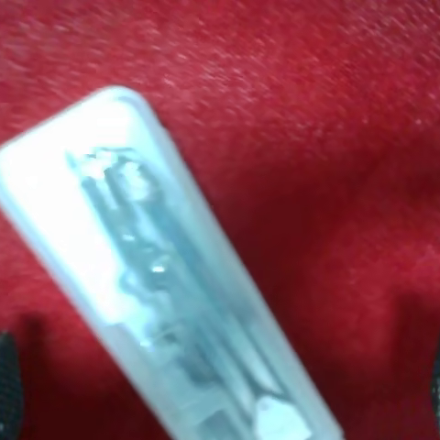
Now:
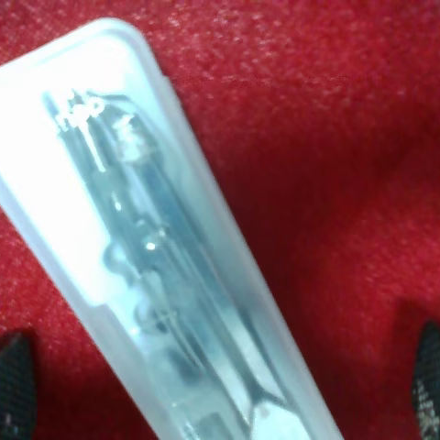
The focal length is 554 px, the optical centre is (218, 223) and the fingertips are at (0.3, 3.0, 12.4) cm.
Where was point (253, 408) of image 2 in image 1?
[255, 403]
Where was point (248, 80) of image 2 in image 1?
[234, 122]
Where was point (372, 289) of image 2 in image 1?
[354, 290]
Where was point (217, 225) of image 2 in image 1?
[214, 246]
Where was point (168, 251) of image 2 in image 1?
[173, 272]
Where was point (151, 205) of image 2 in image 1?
[157, 234]
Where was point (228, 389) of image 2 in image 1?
[232, 388]
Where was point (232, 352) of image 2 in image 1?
[233, 356]
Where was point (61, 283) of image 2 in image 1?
[79, 302]
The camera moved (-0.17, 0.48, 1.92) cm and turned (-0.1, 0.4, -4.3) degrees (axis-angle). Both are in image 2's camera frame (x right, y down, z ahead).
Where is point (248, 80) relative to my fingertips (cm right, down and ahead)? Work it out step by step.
In image 1: (234, 122)
Lens distortion: small
With the camera's turn undone = (234, 122) rotated by (0.1, -0.4, 4.3) degrees = (238, 122)
Disparity in y = 122 - 80 = 42 px
Pixels from centre = 122 - 223 = -101 px
Depth = (focal length · move down - pixels from centre · move ahead) / disparity = (554 · 0.48 - (-101) · 1.92) / 42 = (265.92 - (-193.92)) / 42 = 459.84 / 42 = 10.9 cm
Right of the camera = (x - centre x) · depth / focal length = (248 - 218) · 10.9 / 554 = 0.6 cm
Down from the camera = (y - centre y) · depth / focal length = (80 - 223) · 10.9 / 554 = -2.8 cm
Offset = (right, down, depth) - fingertips = (0.6, -2.8, 10.9) - (0.3, 3.0, 12.4) = (0.3, -5.8, -1.5) cm
If I closed now, would that point be between the fingertips? no
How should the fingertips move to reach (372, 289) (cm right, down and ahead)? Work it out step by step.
In image 1: (354, 290)
Lens distortion: small
With the camera's turn undone = (354, 290) rotated by (0.1, -0.4, 4.3) degrees = (345, 299)
Disparity in x = 345 - 372 = -27 px
Pixels from centre = 345 - 218 = 127 px
Depth = (focal length · move right - pixels from centre · move ahead) / disparity = (554 · (-0.17) - 127 · 1.92) / (-27) = (-94.18 - 243.84) / (-27) = -338.02 / (-27) = 12.5 cm
Right of the camera = (x - centre x) · depth / focal length = (372 - 218) · 12.5 / 554 = 3.5 cm
Down from the camera = (y - centre y) · depth / focal length = (289 - 223) · 12.5 / 554 = 1.5 cm
Offset = (right, down, depth) - fingertips = (3.5, 1.5, 12.5) - (0.3, 3.0, 12.4) = (3.2, -1.5, 0.1) cm
If I closed now, would that point be between the fingertips? maybe
